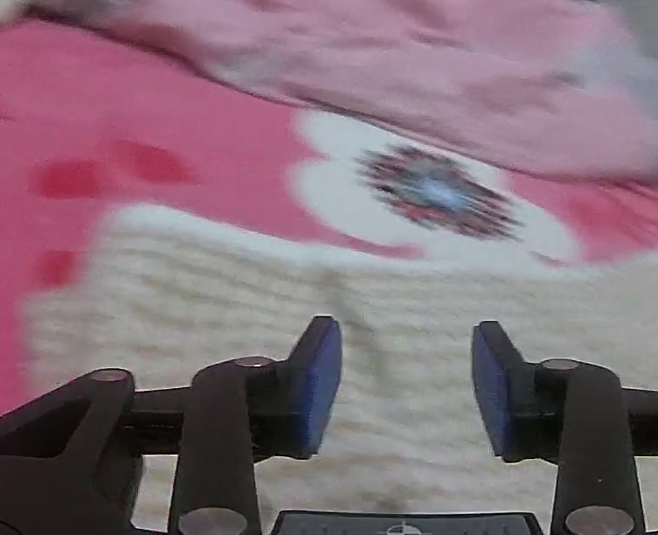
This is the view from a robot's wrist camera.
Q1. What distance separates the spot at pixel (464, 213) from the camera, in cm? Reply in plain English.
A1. The z-distance from the camera to the spot at pixel (464, 213) is 50.7 cm.

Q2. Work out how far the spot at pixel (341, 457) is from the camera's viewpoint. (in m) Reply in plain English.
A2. Measured from the camera, the spot at pixel (341, 457) is 0.222 m away.

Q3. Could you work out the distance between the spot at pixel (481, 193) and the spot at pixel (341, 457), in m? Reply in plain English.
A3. A string stretched from the spot at pixel (481, 193) to the spot at pixel (341, 457) would measure 0.371 m.

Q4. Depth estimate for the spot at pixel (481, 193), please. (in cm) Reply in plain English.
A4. From where the picture was taken, the spot at pixel (481, 193) is about 54.7 cm away.

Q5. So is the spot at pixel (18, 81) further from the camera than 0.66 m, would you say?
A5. nope

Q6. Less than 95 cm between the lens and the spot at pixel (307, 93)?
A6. yep

